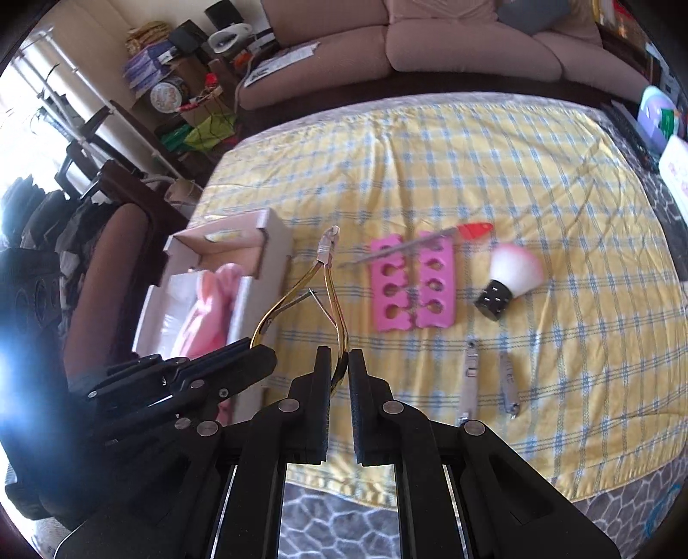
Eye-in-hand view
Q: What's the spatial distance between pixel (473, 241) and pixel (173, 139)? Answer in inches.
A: 66.4
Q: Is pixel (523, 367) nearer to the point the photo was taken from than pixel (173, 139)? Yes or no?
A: yes
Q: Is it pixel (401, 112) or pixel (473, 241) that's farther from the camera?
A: pixel (401, 112)
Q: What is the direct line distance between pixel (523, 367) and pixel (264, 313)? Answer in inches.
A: 9.3
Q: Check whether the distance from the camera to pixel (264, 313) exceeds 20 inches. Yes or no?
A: no
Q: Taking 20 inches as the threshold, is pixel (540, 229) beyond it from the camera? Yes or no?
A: no
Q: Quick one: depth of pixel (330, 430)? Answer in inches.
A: 8.0
